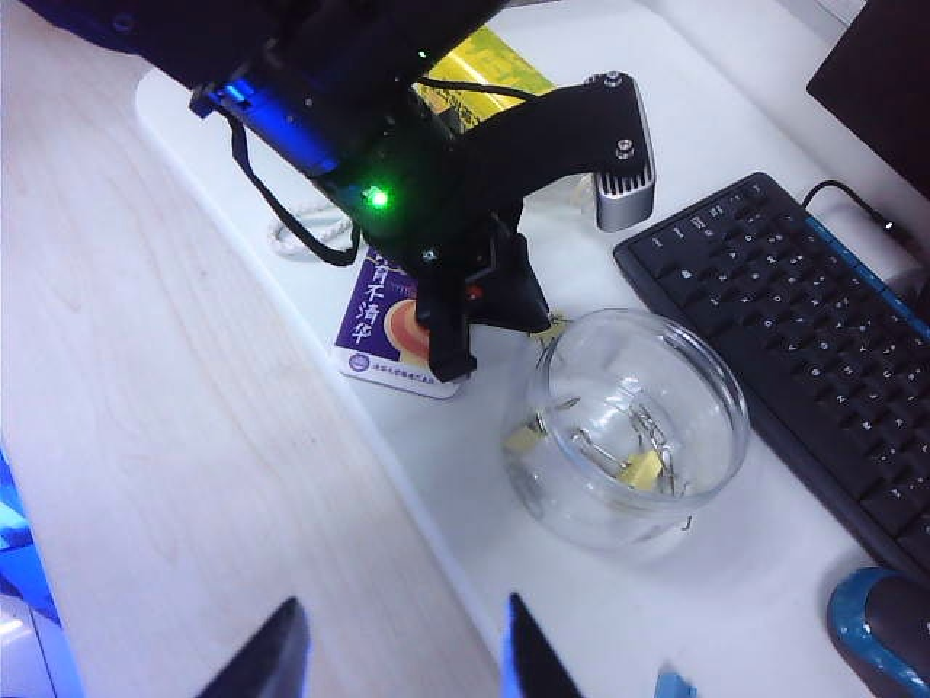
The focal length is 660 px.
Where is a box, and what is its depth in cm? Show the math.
Position in the image: (641, 431)
Edge pixels: (586, 544), (675, 323)
Apparent size = √((675 − 586)² + (544 − 323)²) = 238 px
Physical size ≈ 12.3 cm
Depth = focal length × physical size / apparent size = 660 × 12.3 / 238 = 34.1 cm
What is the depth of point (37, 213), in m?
0.415
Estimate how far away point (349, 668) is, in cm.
32.0
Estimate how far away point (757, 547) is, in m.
0.340
